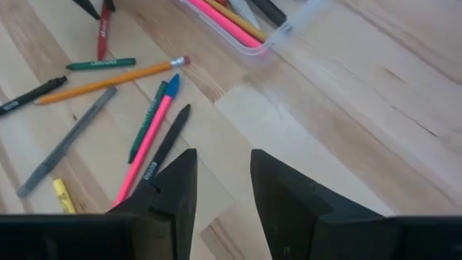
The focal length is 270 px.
**Question:** Splitting the photo down the middle, which half would be safe to throw away if the grey pen at column 48, row 164 is needed, right or left?
**Answer:** right

**Question:** Which direction in the picture, left or right, would the grey pen at column 48, row 164 travel if it were pushed directly away from the gripper?
**Answer:** left

**Question:** Cropping away the upper part of the picture bit by bit, which of the grey pen at column 48, row 164 or the pink pen at column 246, row 40 is the last to remain?
**Answer:** the grey pen

